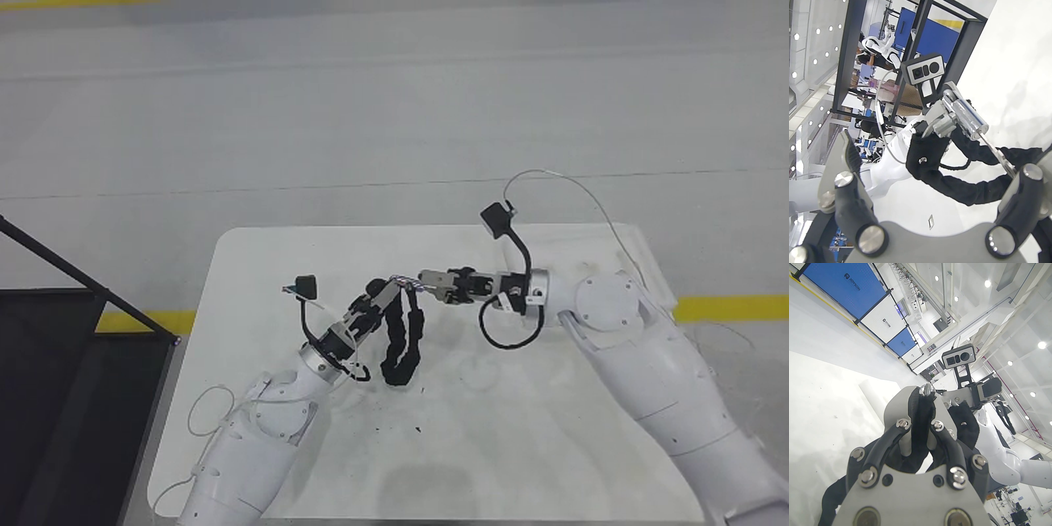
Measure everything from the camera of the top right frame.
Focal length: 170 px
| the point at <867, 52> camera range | 10.6 feet |
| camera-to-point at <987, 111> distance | 1.4 feet |
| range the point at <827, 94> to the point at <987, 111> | 20.9 feet |
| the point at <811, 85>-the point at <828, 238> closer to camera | The point at <828, 238> |
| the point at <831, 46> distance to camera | 19.3 feet |
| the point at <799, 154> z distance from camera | 16.4 feet |
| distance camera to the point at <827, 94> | 19.0 feet |
